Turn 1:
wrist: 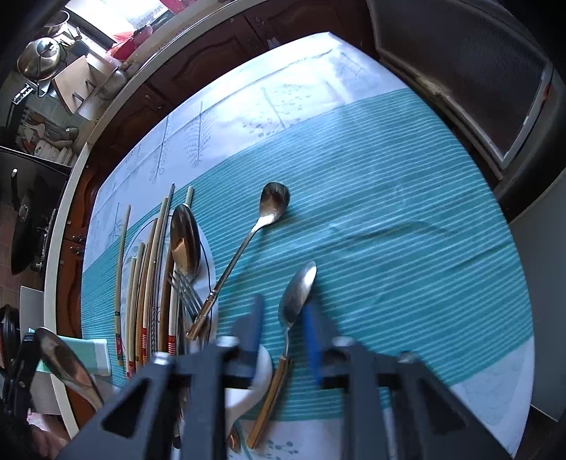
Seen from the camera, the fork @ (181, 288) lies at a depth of 6.8 inches.
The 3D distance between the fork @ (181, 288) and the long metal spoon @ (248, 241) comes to 3.0 inches.
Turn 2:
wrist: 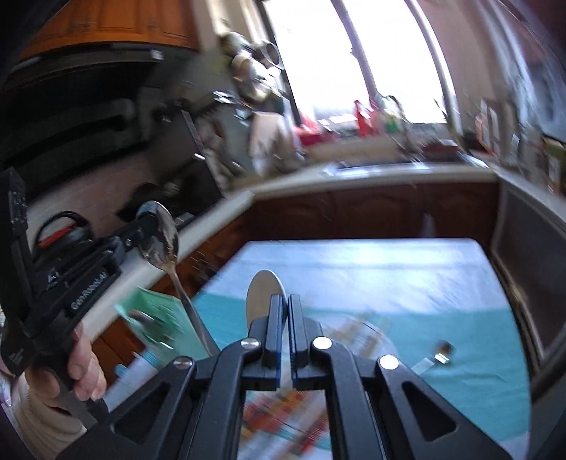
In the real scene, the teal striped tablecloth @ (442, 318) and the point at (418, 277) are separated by 4.6 inches, point to point.
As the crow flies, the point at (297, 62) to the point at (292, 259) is 57.4 inches.
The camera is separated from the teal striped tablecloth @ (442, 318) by 10.6 inches.
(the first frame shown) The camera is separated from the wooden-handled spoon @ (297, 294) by 4.7 inches.
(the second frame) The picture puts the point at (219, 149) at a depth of 43.0 inches.
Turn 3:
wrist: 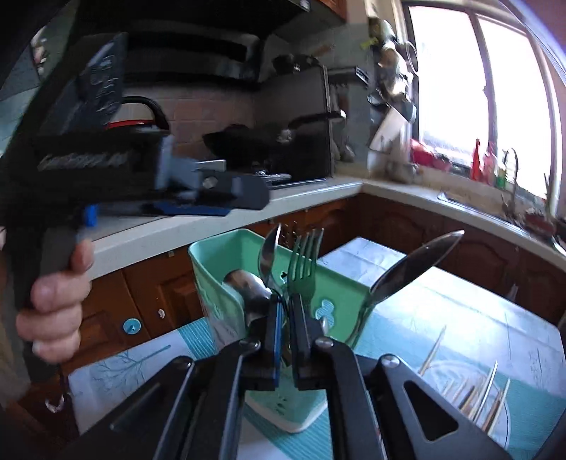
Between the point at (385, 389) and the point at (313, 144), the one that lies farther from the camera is the point at (313, 144).
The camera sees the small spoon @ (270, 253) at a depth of 5.3 inches.
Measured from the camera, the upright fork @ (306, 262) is 5.3 inches away.
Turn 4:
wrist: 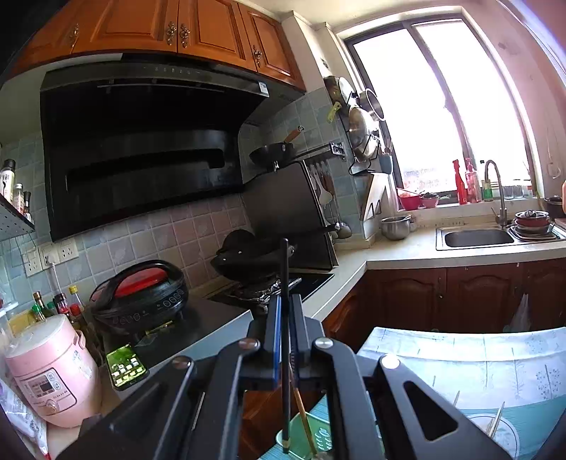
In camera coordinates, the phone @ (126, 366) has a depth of 10.9 inches.
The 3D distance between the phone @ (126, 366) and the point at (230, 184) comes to 35.4 inches.
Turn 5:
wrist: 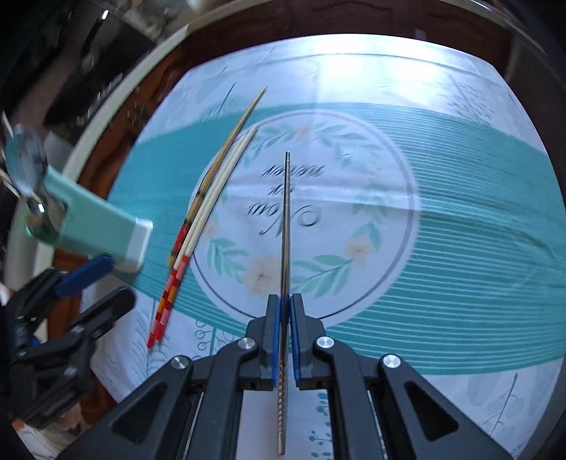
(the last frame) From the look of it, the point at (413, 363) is 4.4 inches from the camera.
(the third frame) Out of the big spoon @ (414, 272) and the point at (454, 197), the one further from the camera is the point at (454, 197).
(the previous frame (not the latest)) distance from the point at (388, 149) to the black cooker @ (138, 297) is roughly 55.2 inches
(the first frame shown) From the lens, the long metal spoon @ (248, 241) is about 6.3 inches away.
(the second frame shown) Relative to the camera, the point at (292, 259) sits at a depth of 21.9 inches.
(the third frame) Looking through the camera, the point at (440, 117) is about 37.6 inches away.
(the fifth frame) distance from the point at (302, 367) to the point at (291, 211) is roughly 4.9 inches
